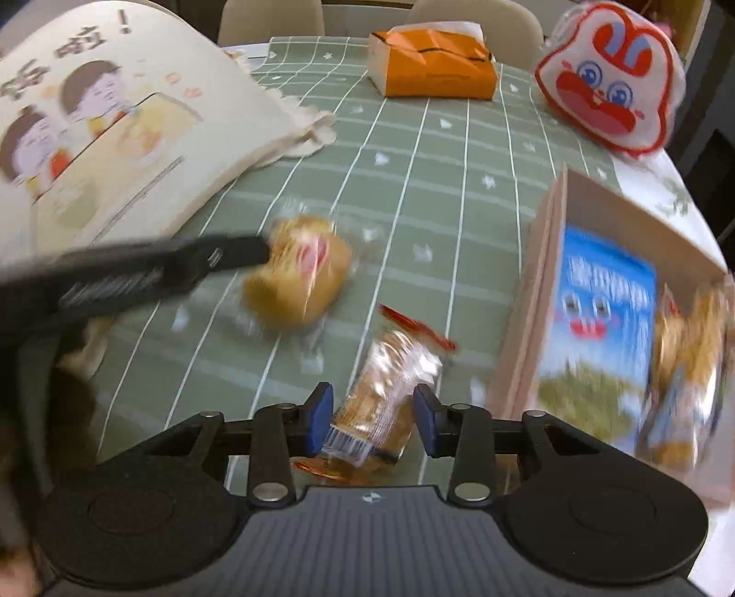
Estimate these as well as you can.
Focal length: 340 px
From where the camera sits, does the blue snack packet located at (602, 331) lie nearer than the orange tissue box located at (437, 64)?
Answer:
Yes
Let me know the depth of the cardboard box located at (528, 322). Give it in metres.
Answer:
0.164
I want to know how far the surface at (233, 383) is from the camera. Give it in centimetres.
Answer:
19.3
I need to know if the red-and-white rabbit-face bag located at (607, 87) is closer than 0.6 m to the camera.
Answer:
Yes
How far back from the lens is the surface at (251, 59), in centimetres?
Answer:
46.3
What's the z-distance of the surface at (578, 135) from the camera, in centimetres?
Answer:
36.3
